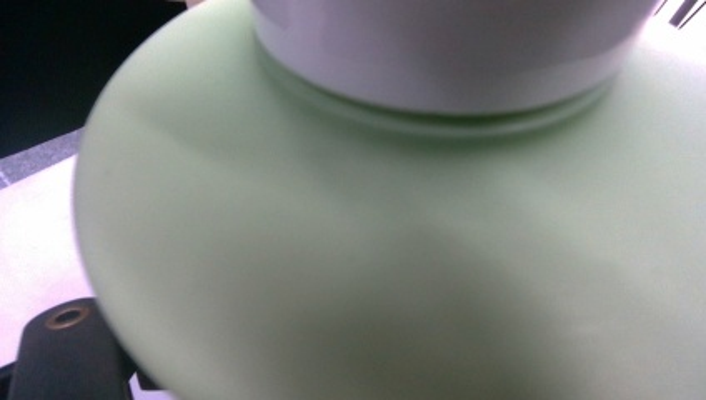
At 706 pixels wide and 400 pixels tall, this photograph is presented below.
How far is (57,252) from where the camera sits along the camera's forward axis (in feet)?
0.958

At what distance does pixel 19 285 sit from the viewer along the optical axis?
273 millimetres

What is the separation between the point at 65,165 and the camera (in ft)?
1.145

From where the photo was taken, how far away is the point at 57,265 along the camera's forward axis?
0.936 feet

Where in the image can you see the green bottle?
(375,275)

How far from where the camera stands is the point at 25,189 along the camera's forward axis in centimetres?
32.9

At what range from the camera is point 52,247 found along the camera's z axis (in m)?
0.294

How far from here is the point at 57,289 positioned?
0.274m
